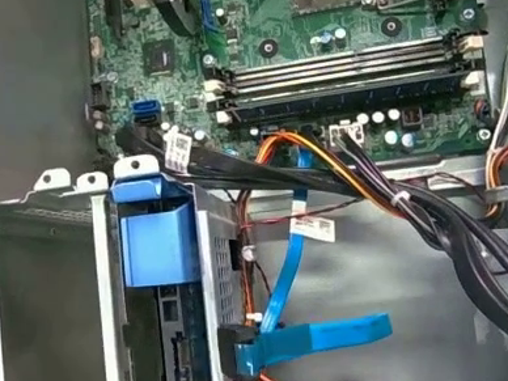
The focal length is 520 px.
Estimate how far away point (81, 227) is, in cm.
31.5
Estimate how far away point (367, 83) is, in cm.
31.5
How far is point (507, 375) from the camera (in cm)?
30.9
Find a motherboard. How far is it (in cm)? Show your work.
Position in the image: (241, 26)
Edges: (91, 37), (481, 36)
Span in the image = sqrt((481 - 91)**2 + (37 - 36)**2) = 390 px
Real span ~ 24.2 cm
Distance = focal length * real span / span in the image = 520 * 24.2 / 390 = 32.3 cm
